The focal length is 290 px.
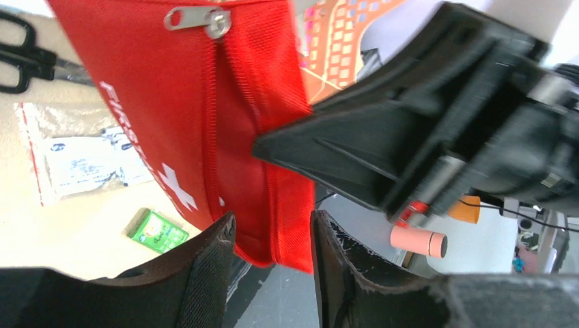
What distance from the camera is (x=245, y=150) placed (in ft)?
0.527

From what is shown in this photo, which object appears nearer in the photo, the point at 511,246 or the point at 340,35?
the point at 340,35

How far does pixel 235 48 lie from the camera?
10.9cm

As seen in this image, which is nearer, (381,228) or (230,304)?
(230,304)

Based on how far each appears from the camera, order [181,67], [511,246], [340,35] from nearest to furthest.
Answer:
1. [181,67]
2. [340,35]
3. [511,246]

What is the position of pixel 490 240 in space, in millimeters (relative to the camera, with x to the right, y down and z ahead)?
(1538, 578, 2271)

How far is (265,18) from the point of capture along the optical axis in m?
0.108

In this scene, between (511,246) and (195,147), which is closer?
(195,147)

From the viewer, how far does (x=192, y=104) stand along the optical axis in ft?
0.408

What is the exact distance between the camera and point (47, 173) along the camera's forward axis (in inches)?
10.18

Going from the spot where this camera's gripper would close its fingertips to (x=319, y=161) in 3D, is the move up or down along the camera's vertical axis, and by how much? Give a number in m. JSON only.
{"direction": "up", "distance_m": 0.028}

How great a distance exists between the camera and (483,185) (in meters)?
0.149

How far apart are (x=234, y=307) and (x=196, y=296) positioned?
1.273 ft

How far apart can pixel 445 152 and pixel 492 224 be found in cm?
266.6

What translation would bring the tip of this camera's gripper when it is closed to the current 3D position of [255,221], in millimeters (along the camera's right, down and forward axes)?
(-18, 11, 46)

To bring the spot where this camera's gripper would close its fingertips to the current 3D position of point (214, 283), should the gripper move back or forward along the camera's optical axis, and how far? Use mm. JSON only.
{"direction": "back", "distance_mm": 53}

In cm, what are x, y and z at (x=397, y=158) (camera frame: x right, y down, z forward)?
(5.4, -0.4, 15.1)

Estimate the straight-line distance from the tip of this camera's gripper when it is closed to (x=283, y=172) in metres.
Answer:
0.034

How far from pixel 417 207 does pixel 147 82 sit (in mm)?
143

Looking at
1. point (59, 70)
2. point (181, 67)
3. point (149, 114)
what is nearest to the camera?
point (181, 67)

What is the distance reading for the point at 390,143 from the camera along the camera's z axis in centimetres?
15.0

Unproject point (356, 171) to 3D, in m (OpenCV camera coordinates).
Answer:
(0.034, 0.003, 0.162)

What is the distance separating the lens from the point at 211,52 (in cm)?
11.0

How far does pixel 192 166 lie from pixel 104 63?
0.215 feet

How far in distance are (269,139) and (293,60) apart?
0.046 metres

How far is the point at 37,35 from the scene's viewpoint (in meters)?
0.248

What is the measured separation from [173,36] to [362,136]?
9.6 cm
